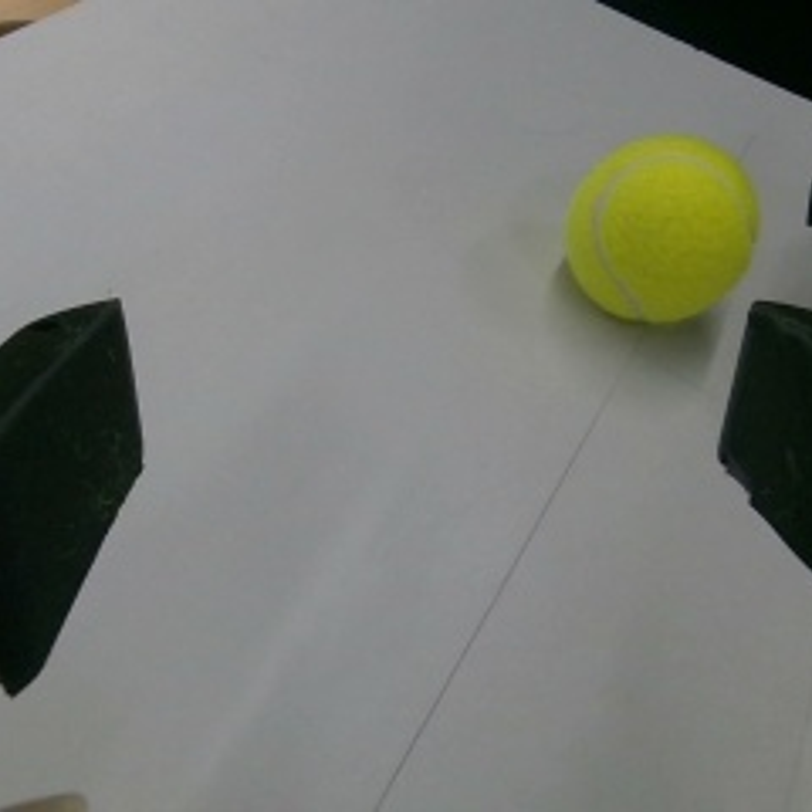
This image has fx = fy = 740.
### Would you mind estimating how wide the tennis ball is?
Approx. 2.5 inches

